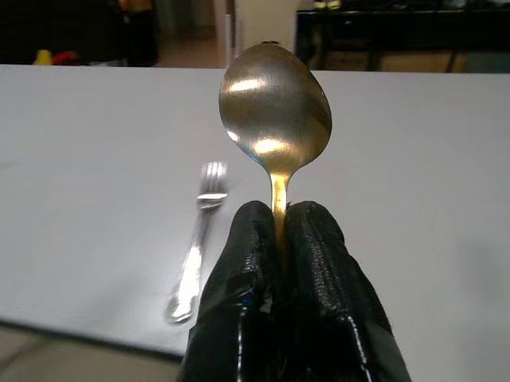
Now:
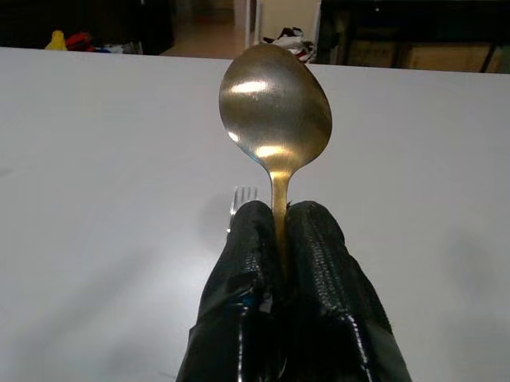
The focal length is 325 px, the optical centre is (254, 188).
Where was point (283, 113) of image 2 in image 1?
moved
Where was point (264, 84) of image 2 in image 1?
moved
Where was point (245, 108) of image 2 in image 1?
moved
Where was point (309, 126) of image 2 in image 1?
moved
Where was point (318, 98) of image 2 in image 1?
on the gripper
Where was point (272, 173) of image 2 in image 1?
moved
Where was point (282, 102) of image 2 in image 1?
moved
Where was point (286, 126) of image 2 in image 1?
moved
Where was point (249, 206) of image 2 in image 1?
on the gripper
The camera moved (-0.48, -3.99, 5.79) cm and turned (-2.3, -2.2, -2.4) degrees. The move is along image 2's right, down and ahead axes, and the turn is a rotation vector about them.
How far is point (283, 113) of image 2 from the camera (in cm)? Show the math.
In image 1: it moved, so can't triangulate
Estimated depth: about 11.9 cm
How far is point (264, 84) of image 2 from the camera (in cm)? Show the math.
In image 1: it moved, so can't triangulate
Estimated depth: about 12.0 cm
